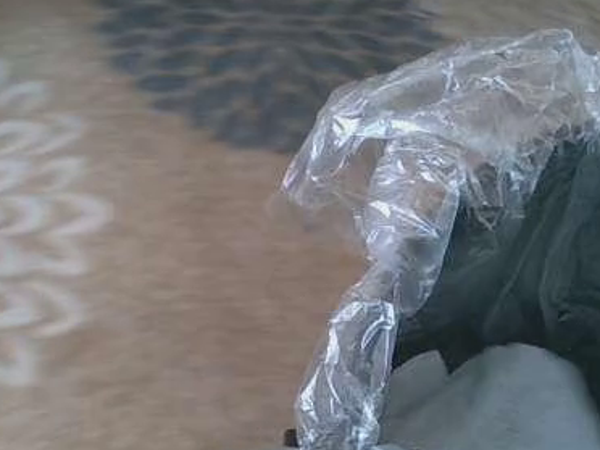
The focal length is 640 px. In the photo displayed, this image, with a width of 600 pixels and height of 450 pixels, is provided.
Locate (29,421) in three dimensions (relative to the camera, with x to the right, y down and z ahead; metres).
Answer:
(-0.189, 0.137, 0.428)

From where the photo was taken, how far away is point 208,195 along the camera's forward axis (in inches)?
22.26

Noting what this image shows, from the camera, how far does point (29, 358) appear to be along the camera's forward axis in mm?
453

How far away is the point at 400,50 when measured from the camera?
722 millimetres

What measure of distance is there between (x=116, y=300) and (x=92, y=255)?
46 millimetres

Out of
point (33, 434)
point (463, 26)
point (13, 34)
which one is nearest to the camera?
point (33, 434)

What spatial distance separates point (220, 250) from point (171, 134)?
0.429 ft

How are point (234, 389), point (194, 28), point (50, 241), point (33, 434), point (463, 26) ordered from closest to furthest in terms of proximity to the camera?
point (33, 434) < point (234, 389) < point (50, 241) < point (194, 28) < point (463, 26)

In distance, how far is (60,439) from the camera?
16.76 inches

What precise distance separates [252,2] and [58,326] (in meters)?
0.425

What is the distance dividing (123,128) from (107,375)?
239mm

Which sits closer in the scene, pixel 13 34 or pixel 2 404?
pixel 2 404

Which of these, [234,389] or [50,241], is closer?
[234,389]

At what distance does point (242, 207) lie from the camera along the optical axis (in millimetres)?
565

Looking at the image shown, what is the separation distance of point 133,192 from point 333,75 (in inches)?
9.98

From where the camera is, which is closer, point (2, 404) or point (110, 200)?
point (2, 404)

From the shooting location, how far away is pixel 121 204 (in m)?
0.544

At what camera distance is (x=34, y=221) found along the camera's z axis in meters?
0.519

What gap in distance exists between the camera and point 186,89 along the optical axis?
63.1 cm

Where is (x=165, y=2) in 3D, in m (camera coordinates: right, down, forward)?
(-0.142, -0.234, 0.695)

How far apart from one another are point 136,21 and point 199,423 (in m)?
0.424

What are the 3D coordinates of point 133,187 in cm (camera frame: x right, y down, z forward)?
(-14.5, -3.1, 55.5)

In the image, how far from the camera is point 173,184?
566 millimetres
